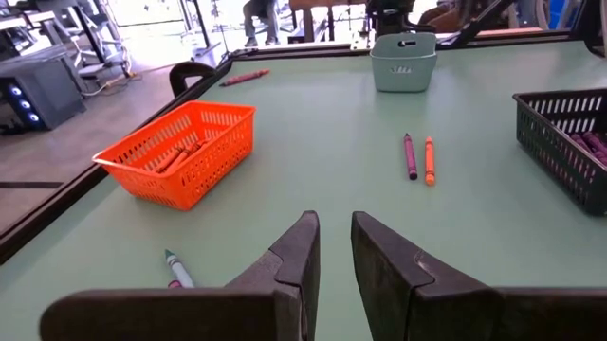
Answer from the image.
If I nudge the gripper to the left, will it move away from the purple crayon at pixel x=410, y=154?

yes

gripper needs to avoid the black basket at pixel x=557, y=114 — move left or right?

left

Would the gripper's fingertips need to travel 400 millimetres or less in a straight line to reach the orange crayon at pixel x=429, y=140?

yes

